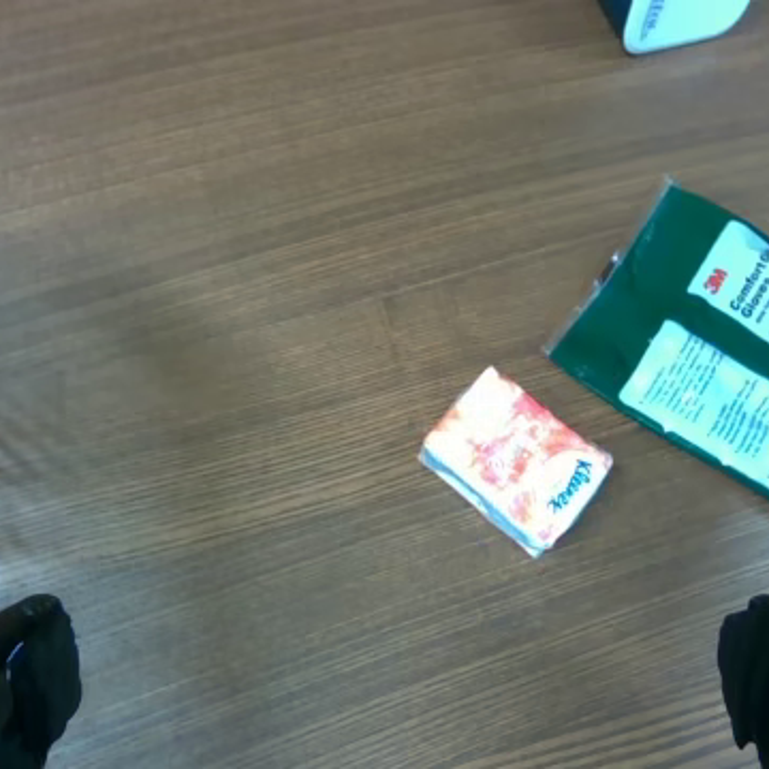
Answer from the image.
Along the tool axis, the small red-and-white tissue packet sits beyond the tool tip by 19.8 centimetres.
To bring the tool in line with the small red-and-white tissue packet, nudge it right.
